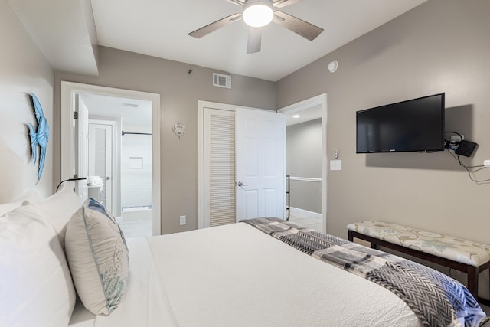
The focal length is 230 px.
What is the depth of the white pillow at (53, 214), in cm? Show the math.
Opposite edges: (29, 202), (64, 248)
Real span ≈ 25.9 cm
Span in the image = sqrt((64 - 29)^2 + (248 - 202)^2) = 58 px
Distance from the camera = focal length * real span / span in the image = 230 * 25.9 / 58 = 102.7 cm
